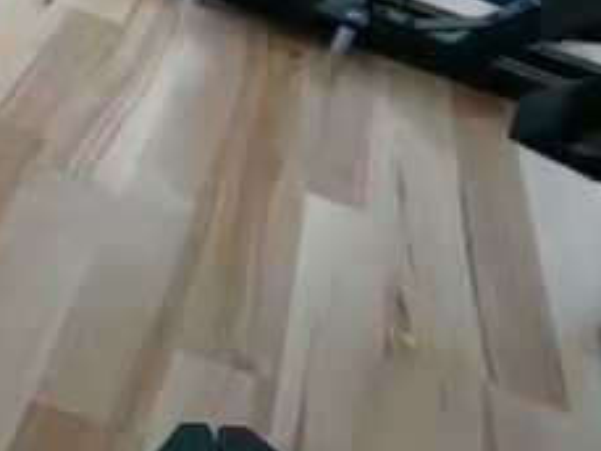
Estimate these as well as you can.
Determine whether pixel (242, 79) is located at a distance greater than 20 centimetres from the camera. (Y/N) Y
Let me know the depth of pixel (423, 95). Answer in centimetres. 60.1 centimetres
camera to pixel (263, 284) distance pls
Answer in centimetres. 38.3 centimetres
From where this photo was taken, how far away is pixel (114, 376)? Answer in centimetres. 30.7 centimetres
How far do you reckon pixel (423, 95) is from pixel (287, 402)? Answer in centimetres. 32.2 centimetres
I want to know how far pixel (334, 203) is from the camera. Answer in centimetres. 45.9 centimetres
